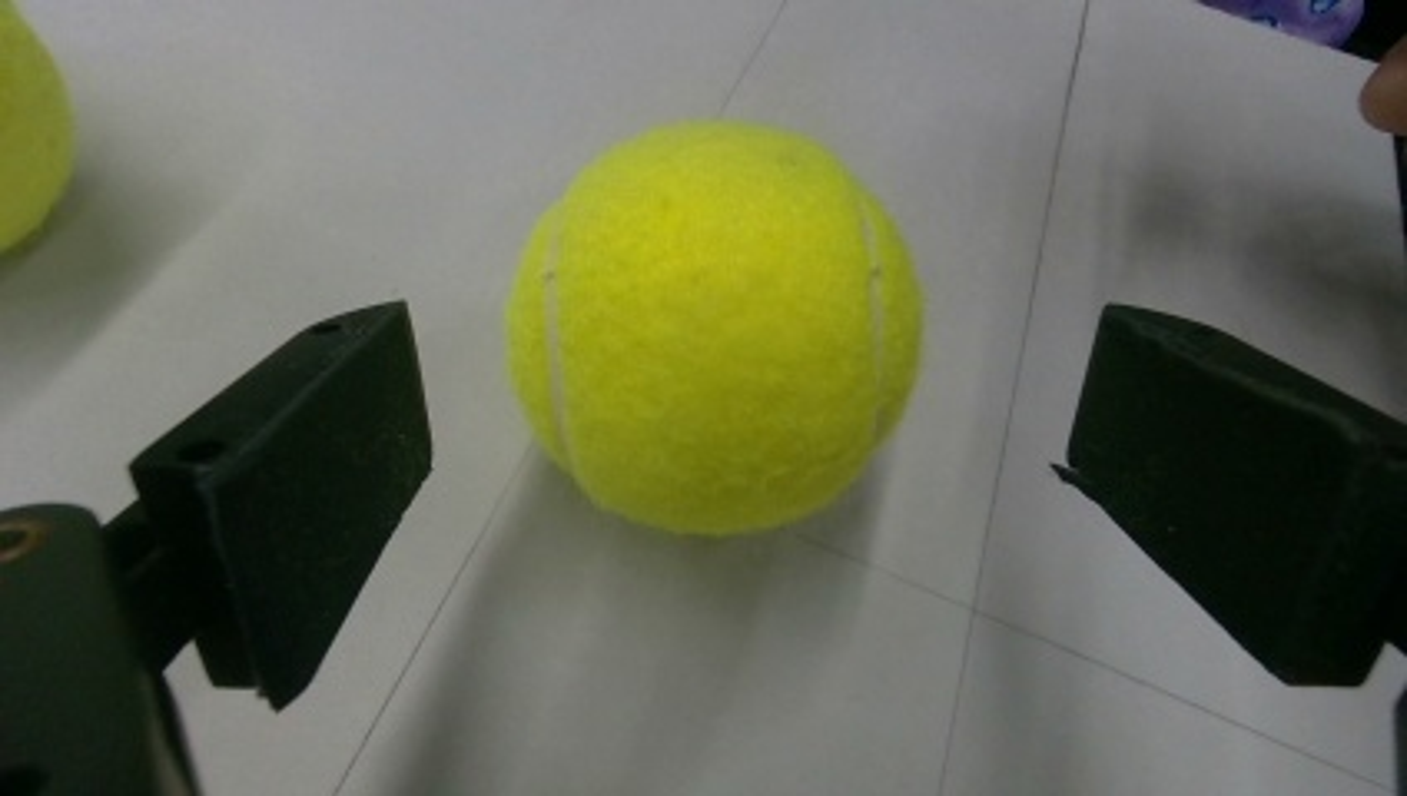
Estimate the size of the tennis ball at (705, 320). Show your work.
Actual size ≈ 5.9 cm
Edge pixels: (570, 185), (859, 474)
Apparent size = √((859 - 570)² + (474 - 185)²) = 409 px
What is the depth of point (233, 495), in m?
0.06
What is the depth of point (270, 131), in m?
0.17
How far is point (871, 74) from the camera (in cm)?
21.7
